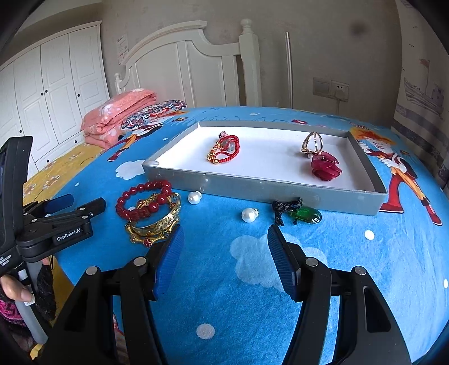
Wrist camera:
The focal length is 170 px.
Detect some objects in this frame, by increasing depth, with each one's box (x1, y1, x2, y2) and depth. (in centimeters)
1. green pendant: [287, 206, 322, 224], 14.9 cm
2. gold bracelet: [125, 193, 181, 247], 15.0 cm
3. white pearl earring: [241, 208, 259, 223], 15.6 cm
4. red bead bracelet: [116, 180, 172, 221], 17.0 cm
5. dark red flower: [311, 151, 342, 181], 17.8 cm
6. white pearl earring: [188, 191, 202, 205], 18.3 cm
7. gray shallow box: [143, 121, 387, 215], 22.7 cm
8. red bead bracelet: [207, 132, 240, 164], 27.9 cm
9. white wall socket: [313, 77, 349, 102], 61.3 cm
10. pink folded blanket: [81, 89, 156, 149], 86.6 cm
11. white wooden headboard: [115, 19, 262, 108], 87.1 cm

